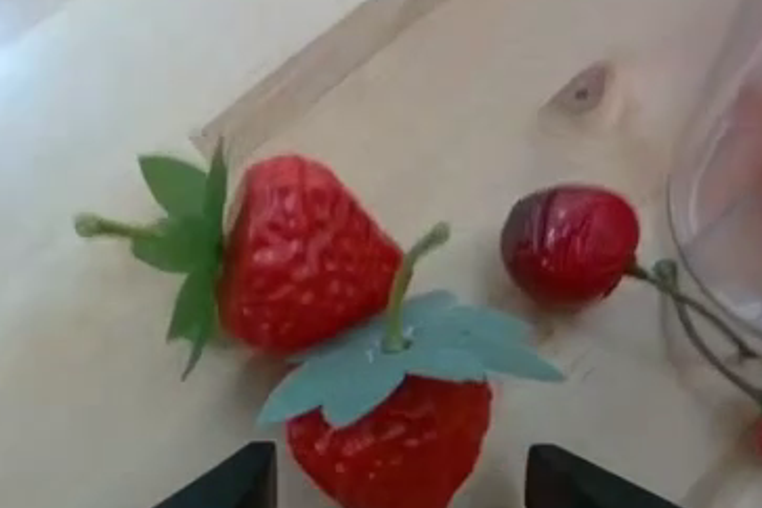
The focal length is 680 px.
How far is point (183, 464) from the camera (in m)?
0.121
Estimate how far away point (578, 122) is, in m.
0.141
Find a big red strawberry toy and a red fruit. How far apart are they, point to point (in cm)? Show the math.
Big red strawberry toy: at (381, 406), depth ≈ 10.3 cm
Red fruit: at (309, 255), depth ≈ 10.5 cm
Offset in the image plane ≈ 2.5 cm
Depth offset = 10.5 − 10.3 = 0.2 cm
Total distance = √(offset in the image plane² + depth offset²) = √(2.5² + 0.2²) = 2.5 cm
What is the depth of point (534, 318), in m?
0.129
